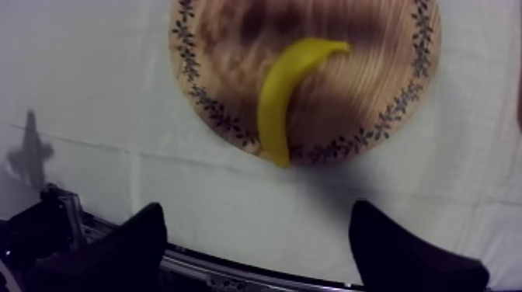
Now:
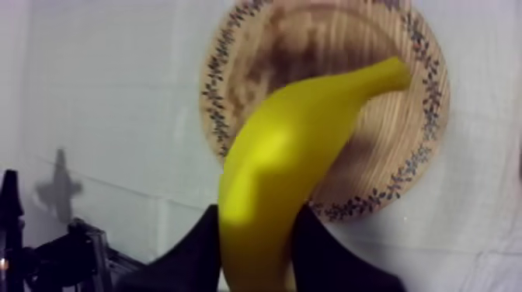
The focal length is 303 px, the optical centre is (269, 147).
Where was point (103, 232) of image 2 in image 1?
[76, 195]
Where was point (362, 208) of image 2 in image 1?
[347, 149]
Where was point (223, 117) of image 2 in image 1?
[194, 55]
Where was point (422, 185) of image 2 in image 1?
[412, 125]
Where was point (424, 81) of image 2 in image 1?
[414, 15]
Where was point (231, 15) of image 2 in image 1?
out of view
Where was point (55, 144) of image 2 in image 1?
[24, 106]
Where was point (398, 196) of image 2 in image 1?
[386, 137]
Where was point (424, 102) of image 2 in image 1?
[414, 36]
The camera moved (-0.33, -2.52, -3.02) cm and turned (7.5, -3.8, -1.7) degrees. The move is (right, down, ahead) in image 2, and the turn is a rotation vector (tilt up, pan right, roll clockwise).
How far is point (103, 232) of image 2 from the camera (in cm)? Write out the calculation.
Same point in image 1: (76, 195)
Lens distortion: too large to triangulate
Depth by eye ≈ 48.5 cm
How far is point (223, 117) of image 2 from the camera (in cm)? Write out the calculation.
Same point in image 1: (194, 55)
Lens distortion: too large to triangulate
Depth by eye ≈ 38.2 cm
